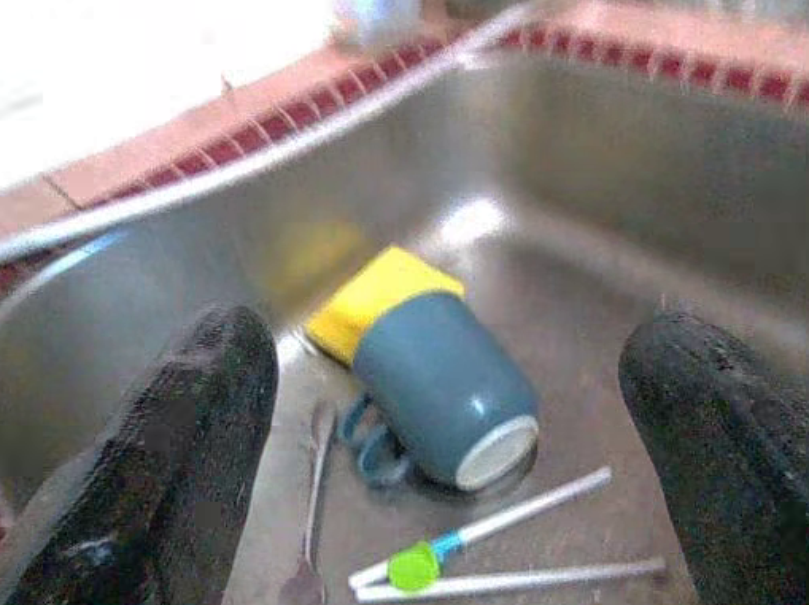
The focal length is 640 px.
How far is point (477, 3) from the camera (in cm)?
44.7
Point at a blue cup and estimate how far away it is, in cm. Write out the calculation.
Location: (453, 397)
Edge pixels: (445, 292), (445, 483)
Size in the image = 483 - 292 = 191 px
Real size: about 11.0 cm
Depth = focal length * real size / size in the image = 640 * 11.0 / 191 = 36.9 cm
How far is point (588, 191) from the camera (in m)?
0.466
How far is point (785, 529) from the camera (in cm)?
6.4
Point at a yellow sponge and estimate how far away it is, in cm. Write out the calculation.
Location: (396, 275)
Edge pixels: (314, 339), (432, 267)
Size in the image = sqrt((432 - 314)^2 + (339 - 267)^2) = 138 px
Real size: about 9.9 cm
Depth = focal length * real size / size in the image = 640 * 9.9 / 138 = 45.9 cm
